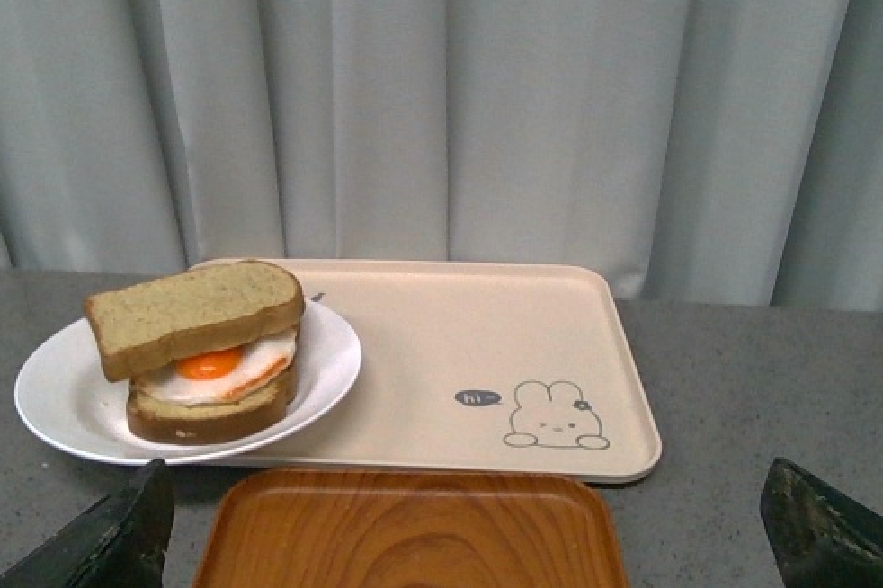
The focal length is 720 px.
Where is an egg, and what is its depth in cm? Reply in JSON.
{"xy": [211, 378], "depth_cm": 46.5}
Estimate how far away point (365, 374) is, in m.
0.531
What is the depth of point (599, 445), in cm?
46.4
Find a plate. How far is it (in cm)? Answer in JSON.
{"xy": [67, 405], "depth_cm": 46.9}
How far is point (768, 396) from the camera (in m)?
0.509
